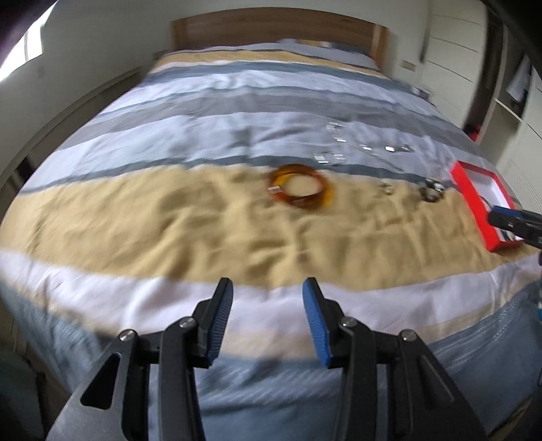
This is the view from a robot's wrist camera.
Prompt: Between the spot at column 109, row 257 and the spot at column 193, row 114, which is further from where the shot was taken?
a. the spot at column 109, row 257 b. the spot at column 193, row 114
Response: b

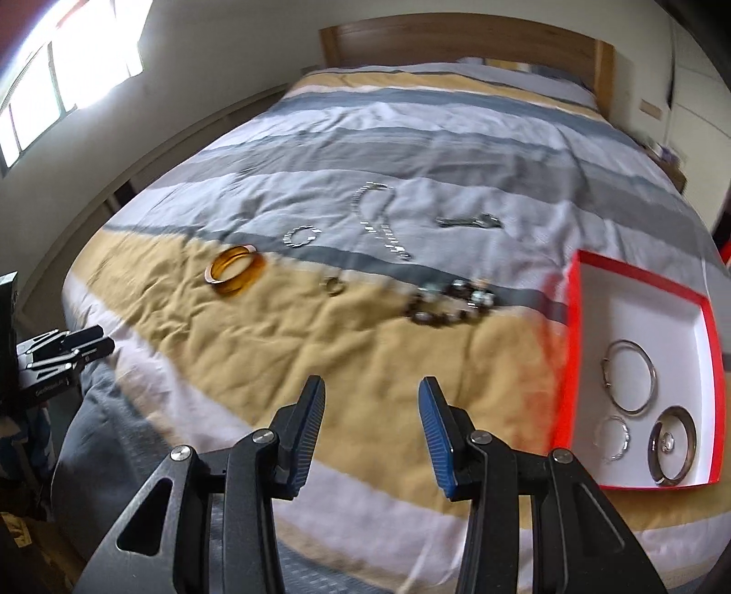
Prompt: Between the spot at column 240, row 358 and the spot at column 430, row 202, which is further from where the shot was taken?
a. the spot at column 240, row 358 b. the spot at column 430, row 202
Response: b

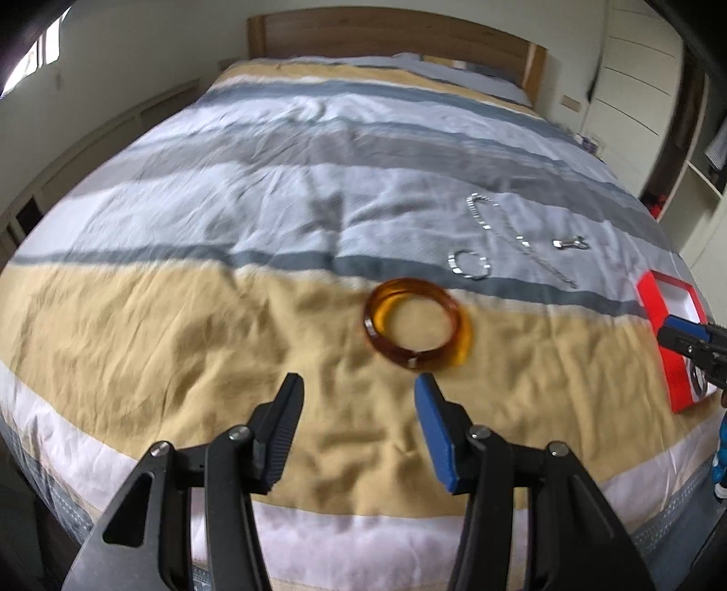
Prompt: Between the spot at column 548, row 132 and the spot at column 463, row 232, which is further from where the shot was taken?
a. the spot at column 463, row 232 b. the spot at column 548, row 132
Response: b

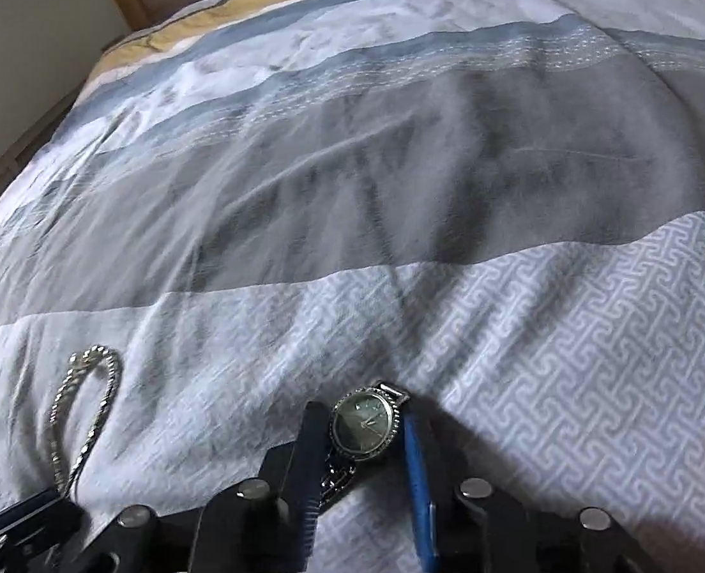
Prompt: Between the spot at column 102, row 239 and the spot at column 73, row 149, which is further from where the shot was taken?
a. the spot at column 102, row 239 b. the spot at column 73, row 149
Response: b

